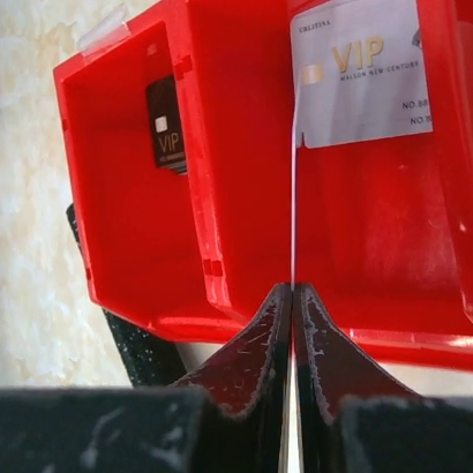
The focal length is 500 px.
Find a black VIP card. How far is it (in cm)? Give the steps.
Position in the image: (162, 95)
Endpoints: (159, 80), (171, 168)
Span in pixels = sqrt((171 - 159)^2 + (168 - 80)^2) = 89 px
Real span: about 5.5 cm
Depth = focal length * real span / span in pixels = 500 * 5.5 / 89 = 30.9 cm
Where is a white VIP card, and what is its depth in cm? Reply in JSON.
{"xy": [359, 68], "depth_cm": 21.8}
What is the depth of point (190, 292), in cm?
33.1
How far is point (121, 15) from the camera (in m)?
0.241
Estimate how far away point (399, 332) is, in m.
0.202
